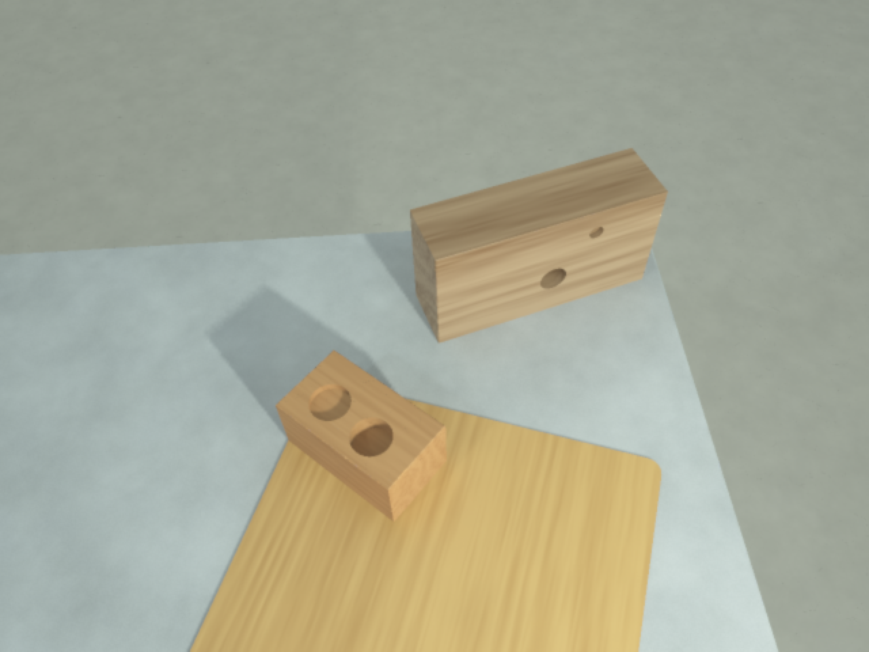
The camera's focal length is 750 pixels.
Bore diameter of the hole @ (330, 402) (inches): 1
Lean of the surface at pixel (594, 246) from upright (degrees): 0
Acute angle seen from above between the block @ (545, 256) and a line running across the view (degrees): 20
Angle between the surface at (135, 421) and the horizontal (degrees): 0
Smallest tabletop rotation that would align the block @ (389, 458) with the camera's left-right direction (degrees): 39
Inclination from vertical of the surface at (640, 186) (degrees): 90
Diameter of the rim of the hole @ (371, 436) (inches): 1
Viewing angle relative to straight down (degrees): 37
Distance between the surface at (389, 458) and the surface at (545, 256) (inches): 6
